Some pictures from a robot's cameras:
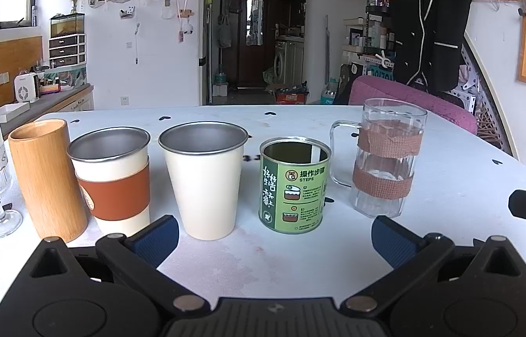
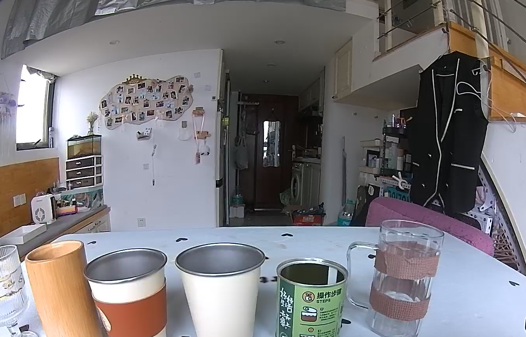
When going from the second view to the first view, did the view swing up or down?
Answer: Down.
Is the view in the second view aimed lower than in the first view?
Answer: No.
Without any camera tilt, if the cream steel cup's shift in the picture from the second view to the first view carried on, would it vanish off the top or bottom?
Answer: Top.
